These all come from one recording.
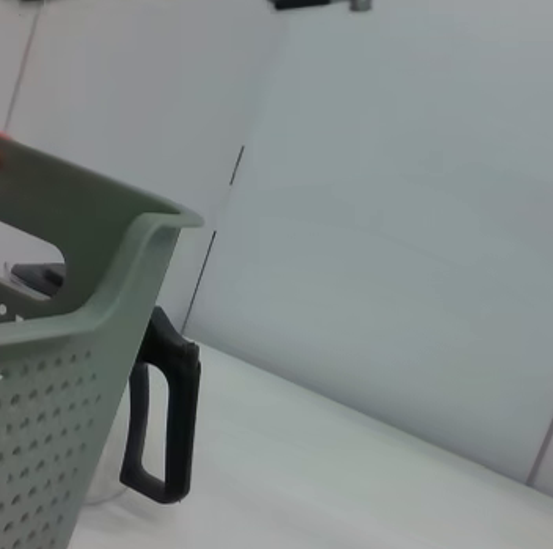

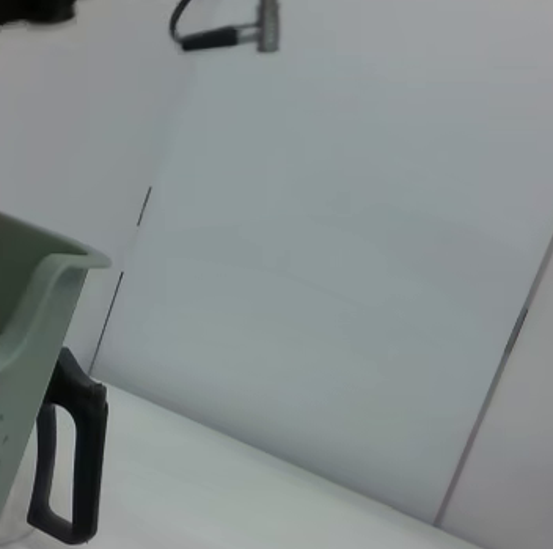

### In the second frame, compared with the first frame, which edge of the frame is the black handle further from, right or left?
right

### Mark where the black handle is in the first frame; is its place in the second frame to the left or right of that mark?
left

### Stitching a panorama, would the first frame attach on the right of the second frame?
no

